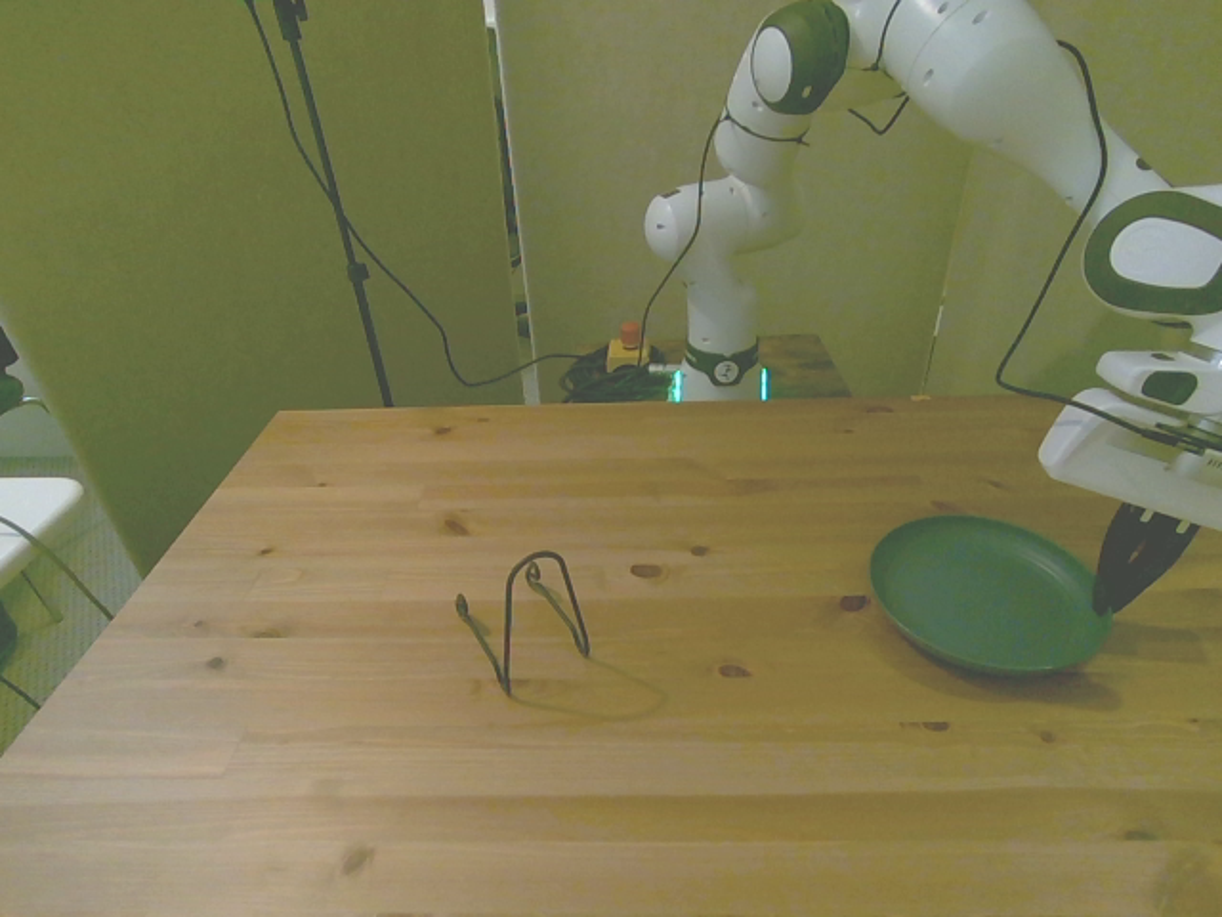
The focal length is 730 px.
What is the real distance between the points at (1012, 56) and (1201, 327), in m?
0.261
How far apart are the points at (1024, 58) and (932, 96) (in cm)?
7.2
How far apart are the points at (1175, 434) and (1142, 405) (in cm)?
3.7
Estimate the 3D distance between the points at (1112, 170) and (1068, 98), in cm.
7.5
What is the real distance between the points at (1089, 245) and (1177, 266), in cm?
6.6
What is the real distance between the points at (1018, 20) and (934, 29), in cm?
6.3
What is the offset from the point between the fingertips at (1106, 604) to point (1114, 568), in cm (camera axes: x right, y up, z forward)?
-0.9, 3.4, -2.2
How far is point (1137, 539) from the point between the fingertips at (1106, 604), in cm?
6.7
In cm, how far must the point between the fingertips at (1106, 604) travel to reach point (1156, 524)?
8.2
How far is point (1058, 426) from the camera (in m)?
0.578
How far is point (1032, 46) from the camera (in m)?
0.594
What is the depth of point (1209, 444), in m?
0.529
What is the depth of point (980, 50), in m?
0.601
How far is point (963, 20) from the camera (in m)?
0.606
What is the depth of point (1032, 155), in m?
0.663
